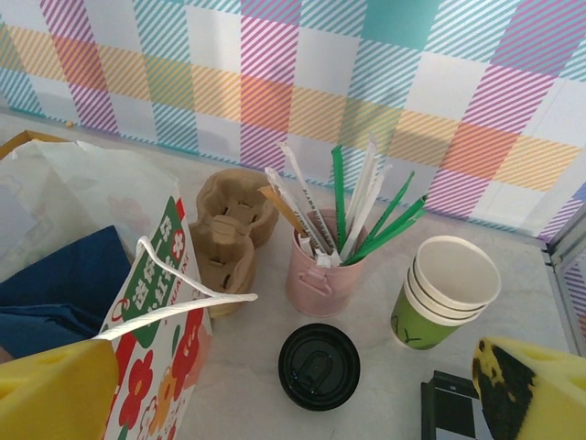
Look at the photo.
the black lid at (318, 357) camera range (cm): 41.3
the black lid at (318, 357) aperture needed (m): 0.088
